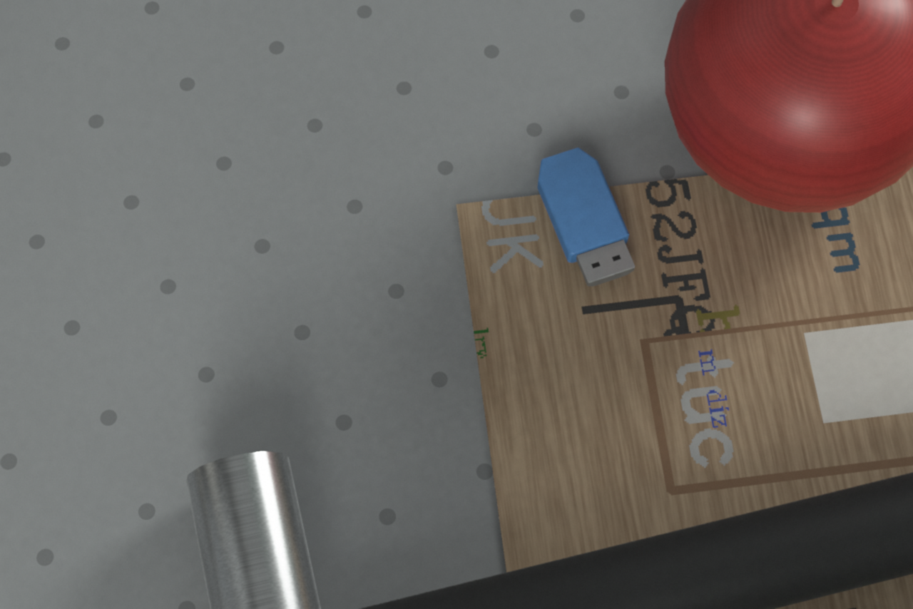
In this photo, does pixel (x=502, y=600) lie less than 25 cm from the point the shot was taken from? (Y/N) N
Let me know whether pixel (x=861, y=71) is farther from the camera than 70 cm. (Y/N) N
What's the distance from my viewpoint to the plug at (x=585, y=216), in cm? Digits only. 42.4
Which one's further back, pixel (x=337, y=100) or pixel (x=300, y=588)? pixel (x=337, y=100)
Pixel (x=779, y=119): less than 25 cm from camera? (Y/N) N
